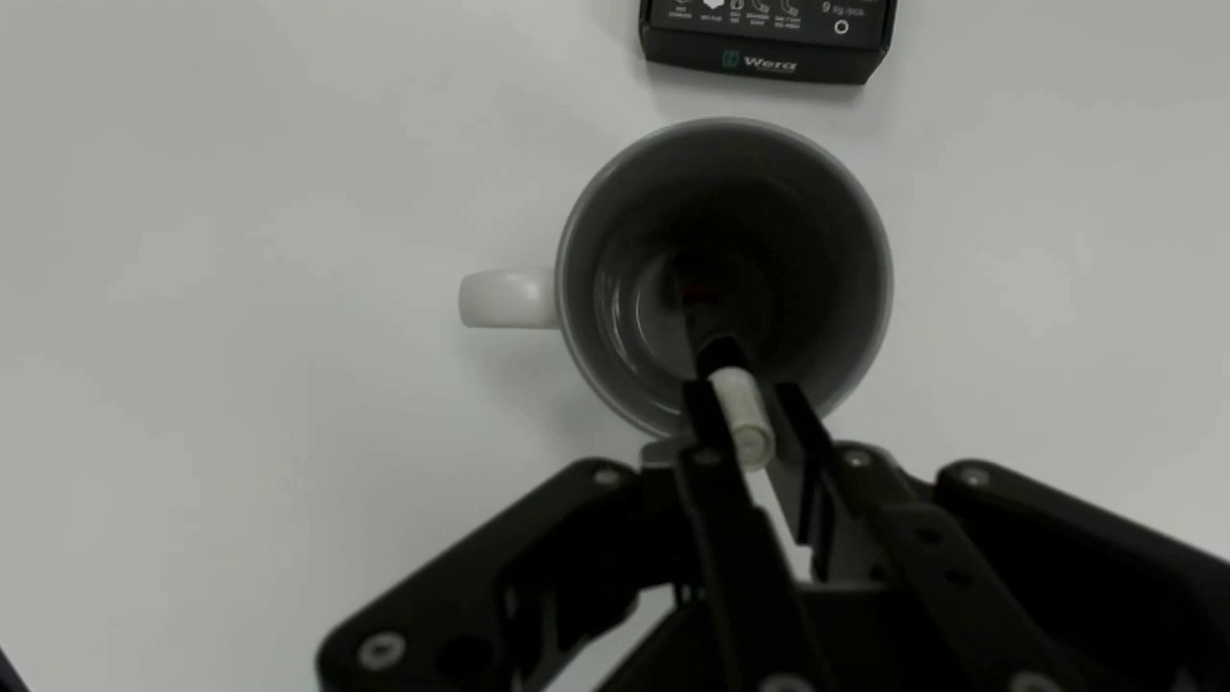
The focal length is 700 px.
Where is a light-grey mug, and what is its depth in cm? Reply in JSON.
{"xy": [724, 185], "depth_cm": 19.9}
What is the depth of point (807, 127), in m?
0.302
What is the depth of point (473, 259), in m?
0.314
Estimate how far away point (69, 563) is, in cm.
33.0
